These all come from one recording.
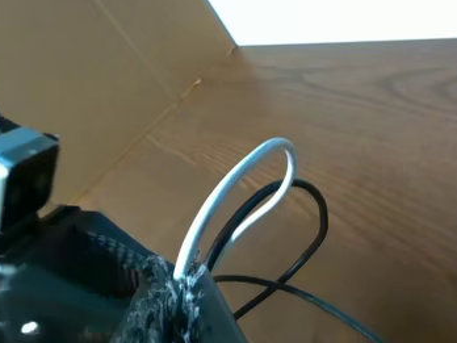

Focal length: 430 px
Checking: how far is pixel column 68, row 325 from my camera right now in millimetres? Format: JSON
{"result_mm": 197}
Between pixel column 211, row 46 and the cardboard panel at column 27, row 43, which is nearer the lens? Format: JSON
{"result": "cardboard panel at column 27, row 43"}
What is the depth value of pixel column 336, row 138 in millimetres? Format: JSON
{"result_mm": 634}
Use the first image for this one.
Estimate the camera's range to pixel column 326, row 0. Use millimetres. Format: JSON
{"result_mm": 772}
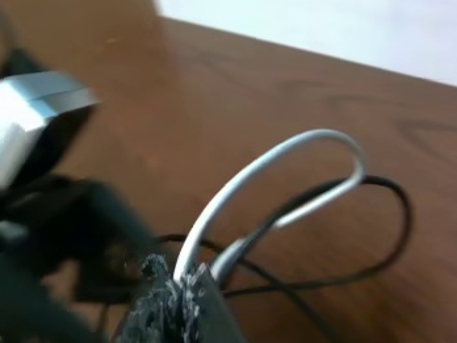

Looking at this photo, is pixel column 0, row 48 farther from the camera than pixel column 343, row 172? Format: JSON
{"result": true}
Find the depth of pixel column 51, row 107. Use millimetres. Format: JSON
{"result_mm": 150}
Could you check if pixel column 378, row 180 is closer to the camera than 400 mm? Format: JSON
{"result": false}
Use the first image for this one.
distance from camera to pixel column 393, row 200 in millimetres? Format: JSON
{"result_mm": 508}
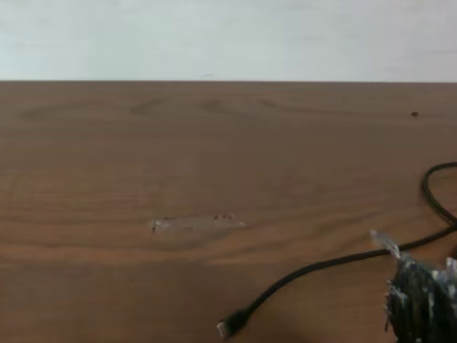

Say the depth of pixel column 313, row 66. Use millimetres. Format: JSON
{"result_mm": 637}
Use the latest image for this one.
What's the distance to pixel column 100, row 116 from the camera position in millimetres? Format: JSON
{"result_mm": 502}
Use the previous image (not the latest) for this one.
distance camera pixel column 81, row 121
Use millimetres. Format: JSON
{"result_mm": 177}
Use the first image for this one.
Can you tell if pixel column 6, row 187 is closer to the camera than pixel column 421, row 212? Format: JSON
{"result": true}
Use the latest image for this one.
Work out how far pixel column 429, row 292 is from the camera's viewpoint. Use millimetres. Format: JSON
{"result_mm": 89}
